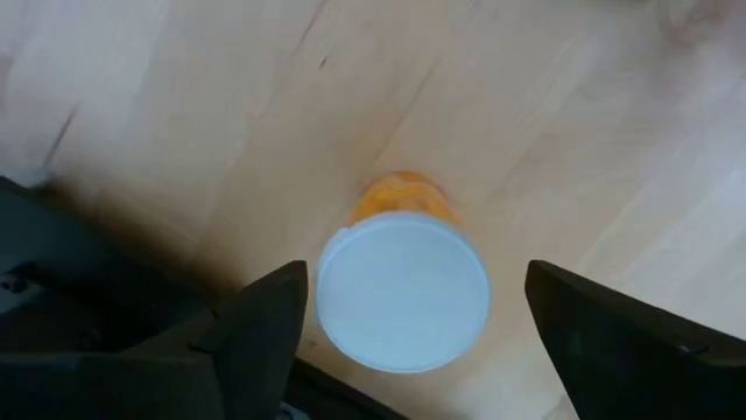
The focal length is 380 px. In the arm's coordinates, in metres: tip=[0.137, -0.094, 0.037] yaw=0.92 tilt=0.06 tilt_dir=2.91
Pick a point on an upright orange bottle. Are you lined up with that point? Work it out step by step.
Upright orange bottle: at (402, 274)
Going straight down, the gripper lands at: (411, 279)
Offset right in the picture ≈ -0.004 m
Offset up in the picture ≈ 0.010 m
Picture right, in the arm's axes = (cos(yaw), sin(yaw)) = (cos(0.92), sin(0.92)) = (0.606, 0.796)
Picture up, in the arm's axes = (-sin(yaw), cos(yaw)) = (-0.796, 0.606)
Move = offset right × picture right + offset up × picture up = -0.004 × (0.606, 0.796) + 0.010 × (-0.796, 0.606) = (-0.010, 0.003) m
New position = tip + move = (0.137, -0.094) + (-0.010, 0.003) = (0.127, -0.091) m
Distance to move = √((-0.010)² + 0.003²) = 0.010 m
Lined up (within 0.02 m)? 0.010 < 0.02, so yes
